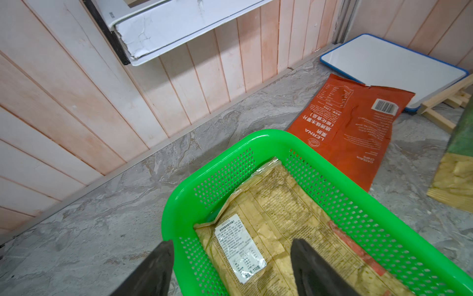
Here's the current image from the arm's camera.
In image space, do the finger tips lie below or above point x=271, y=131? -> below
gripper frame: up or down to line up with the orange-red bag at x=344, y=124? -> down
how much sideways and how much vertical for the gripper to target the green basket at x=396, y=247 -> right 207 mm; down 106 mm
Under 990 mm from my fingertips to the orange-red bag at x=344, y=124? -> yes
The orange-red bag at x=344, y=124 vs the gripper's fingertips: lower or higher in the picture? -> higher
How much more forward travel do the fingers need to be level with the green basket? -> 72 mm
